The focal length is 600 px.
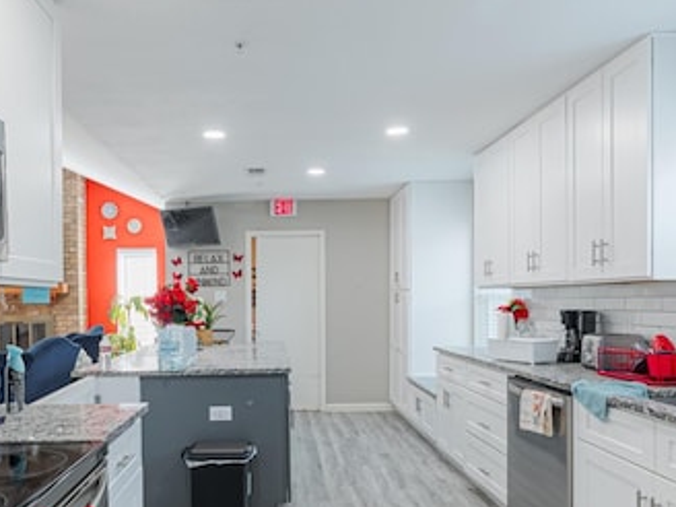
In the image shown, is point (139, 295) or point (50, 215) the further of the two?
point (139, 295)

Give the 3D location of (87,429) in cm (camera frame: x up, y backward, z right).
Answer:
(-55, -177, -78)

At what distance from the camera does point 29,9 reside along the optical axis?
216 cm

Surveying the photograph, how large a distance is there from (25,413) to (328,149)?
3.33 m

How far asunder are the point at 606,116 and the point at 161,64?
2.25 metres

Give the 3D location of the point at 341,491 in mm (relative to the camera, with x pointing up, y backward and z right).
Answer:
(-1645, -4009, 19)

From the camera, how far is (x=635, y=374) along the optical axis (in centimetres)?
293

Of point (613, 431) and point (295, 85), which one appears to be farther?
point (295, 85)

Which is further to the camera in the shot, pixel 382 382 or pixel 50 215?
pixel 382 382

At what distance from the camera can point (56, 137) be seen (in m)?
2.35

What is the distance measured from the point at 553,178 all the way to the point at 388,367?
3847 mm

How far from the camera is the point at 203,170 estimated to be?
553 centimetres

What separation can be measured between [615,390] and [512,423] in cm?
88

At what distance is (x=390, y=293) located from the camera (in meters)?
7.15

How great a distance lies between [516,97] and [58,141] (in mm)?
2581

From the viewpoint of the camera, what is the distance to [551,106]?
3796 mm

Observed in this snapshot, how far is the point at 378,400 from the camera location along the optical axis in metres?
7.02

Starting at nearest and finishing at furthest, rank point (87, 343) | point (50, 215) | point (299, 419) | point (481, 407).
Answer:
point (50, 215), point (481, 407), point (87, 343), point (299, 419)

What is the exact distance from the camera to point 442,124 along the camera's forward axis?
425cm

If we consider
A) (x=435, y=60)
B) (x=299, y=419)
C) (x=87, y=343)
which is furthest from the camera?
(x=299, y=419)

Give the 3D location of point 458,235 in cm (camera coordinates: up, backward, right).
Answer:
(15, -613, 119)

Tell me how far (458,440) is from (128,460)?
286cm

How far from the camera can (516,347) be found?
361cm
